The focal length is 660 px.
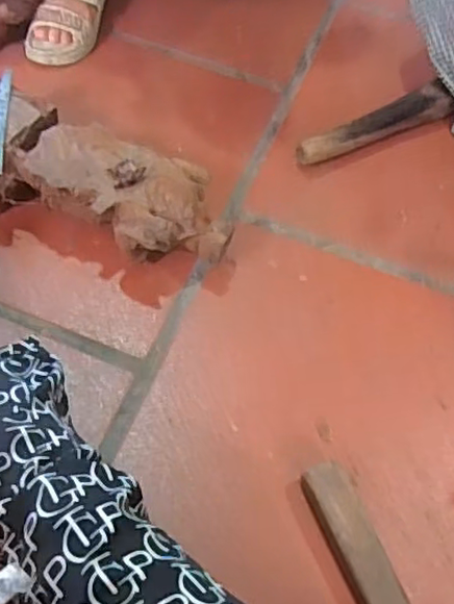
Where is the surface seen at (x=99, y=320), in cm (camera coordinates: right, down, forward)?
(-15.4, 2.2, 78.8)

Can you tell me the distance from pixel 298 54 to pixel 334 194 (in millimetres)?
282

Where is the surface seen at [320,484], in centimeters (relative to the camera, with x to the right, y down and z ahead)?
(9.2, 18.3, 66.5)

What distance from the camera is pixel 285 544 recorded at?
2.177 ft

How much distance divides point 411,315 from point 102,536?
0.484m

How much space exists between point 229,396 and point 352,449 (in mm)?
145

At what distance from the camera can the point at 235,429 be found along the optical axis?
0.735 metres

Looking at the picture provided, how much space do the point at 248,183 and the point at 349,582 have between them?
519 mm

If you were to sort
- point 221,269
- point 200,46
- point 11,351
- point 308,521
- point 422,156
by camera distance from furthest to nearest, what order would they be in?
1. point 200,46
2. point 422,156
3. point 221,269
4. point 11,351
5. point 308,521

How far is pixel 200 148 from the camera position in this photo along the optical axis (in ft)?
3.138

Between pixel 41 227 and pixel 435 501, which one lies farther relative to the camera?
pixel 41 227

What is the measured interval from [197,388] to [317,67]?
1.897 feet

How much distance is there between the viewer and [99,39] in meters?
1.041

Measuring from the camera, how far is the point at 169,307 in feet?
2.644

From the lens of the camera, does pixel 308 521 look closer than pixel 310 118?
Yes

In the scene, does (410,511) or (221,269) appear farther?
(221,269)

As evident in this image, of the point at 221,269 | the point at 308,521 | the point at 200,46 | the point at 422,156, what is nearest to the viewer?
the point at 308,521

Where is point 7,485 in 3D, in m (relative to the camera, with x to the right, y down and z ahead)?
(-0.186, 0.156, 0.547)

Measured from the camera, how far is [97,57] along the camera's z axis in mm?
1021

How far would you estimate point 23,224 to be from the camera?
0.842 metres

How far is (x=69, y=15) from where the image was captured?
3.229 ft

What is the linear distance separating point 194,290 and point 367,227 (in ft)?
0.818

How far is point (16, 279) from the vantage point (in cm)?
80.8
